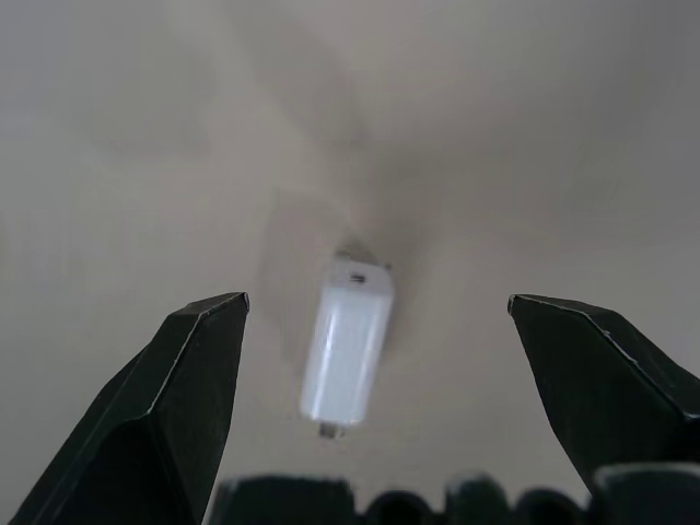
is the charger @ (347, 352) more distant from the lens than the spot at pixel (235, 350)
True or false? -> True
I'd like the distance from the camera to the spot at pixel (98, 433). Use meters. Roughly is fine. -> Approximately 0.06 m
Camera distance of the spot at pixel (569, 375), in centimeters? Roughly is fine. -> Approximately 8 cm
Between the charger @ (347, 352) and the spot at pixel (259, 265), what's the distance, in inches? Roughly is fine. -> Approximately 2 in
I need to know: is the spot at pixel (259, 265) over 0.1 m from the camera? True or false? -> True
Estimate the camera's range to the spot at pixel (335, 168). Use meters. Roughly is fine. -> Approximately 0.17 m
